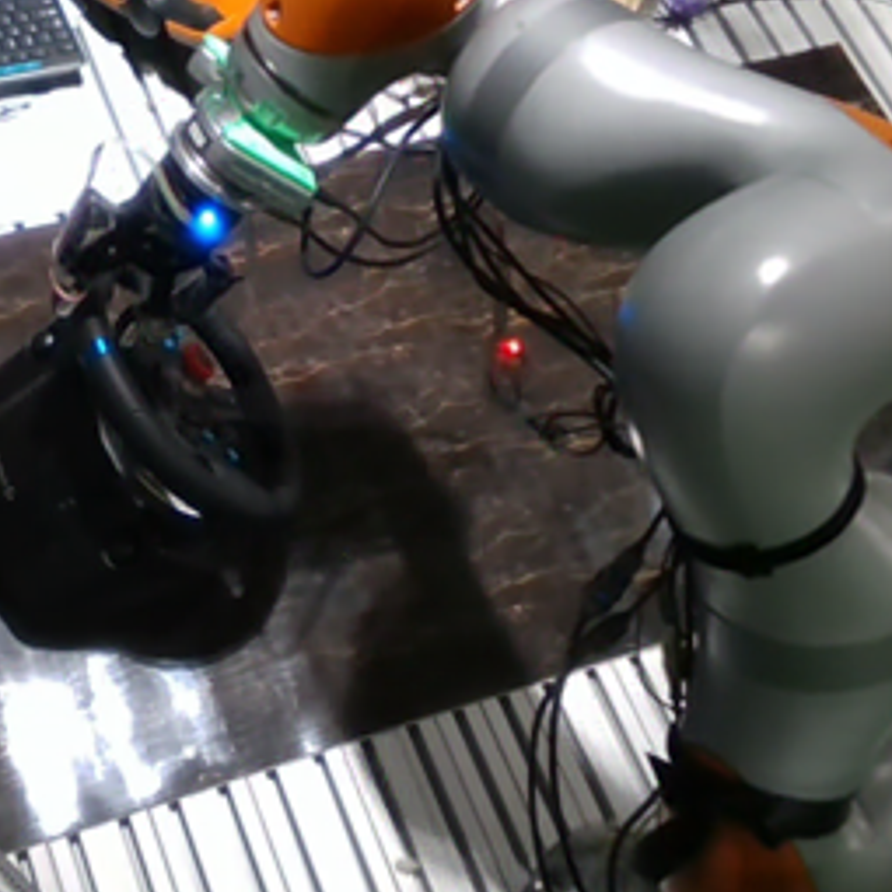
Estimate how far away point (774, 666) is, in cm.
89.1
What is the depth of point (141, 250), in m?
1.19
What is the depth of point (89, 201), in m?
1.17
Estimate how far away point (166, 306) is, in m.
1.24
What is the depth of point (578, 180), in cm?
88.7
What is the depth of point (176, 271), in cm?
120.8
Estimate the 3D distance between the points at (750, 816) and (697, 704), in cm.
7.1
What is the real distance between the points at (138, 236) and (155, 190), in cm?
4.4
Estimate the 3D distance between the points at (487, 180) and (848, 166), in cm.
20.8
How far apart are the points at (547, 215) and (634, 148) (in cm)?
6.4
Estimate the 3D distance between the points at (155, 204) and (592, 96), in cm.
38.2
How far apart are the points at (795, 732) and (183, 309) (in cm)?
56.9
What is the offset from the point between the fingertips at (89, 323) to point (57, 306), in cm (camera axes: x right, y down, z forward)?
-2.2, -1.1, -2.5
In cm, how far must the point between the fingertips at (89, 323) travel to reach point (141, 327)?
4.2
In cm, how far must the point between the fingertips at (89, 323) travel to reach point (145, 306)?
4.7
